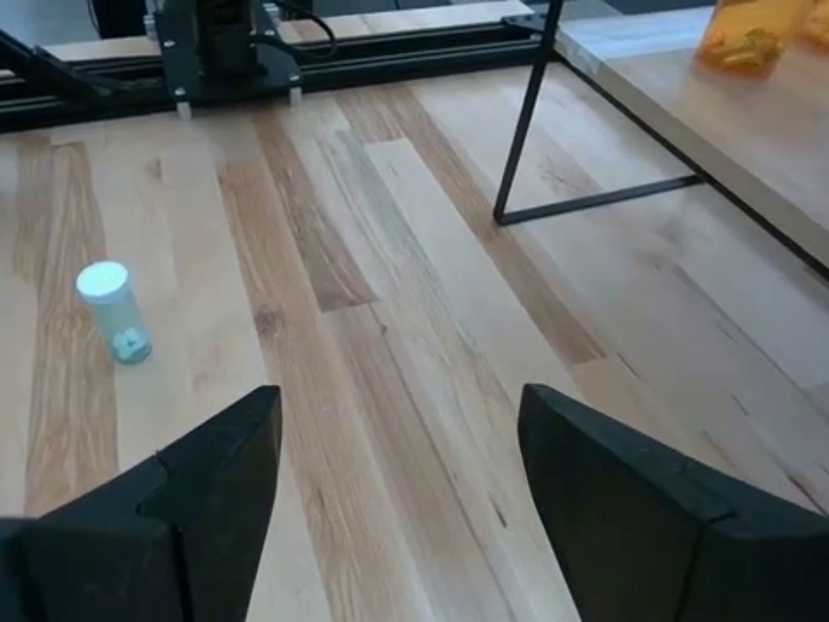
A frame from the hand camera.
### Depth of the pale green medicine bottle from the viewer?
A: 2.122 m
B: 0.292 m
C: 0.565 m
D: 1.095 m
B

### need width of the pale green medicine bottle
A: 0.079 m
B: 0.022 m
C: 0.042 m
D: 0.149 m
B

